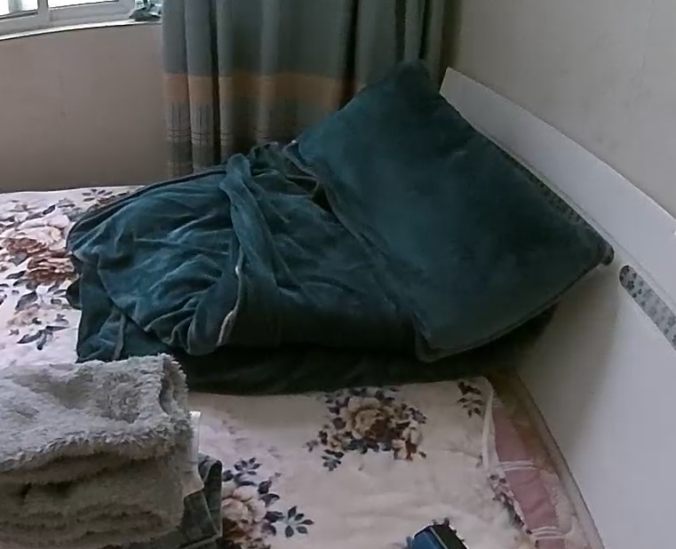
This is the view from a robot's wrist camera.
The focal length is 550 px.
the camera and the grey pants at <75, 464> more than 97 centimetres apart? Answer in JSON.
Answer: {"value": false}
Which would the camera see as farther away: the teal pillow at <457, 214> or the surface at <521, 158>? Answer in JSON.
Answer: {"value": "surface at <521, 158>"}
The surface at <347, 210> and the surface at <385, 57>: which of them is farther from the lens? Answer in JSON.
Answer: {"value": "surface at <385, 57>"}
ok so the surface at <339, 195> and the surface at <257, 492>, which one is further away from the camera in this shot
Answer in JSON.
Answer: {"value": "surface at <339, 195>"}
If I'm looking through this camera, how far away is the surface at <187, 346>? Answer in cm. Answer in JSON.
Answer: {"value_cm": 92.4}
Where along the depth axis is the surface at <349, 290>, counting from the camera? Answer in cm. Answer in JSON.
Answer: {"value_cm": 102.2}
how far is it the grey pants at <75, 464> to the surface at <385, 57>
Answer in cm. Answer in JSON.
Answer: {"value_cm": 156.8}
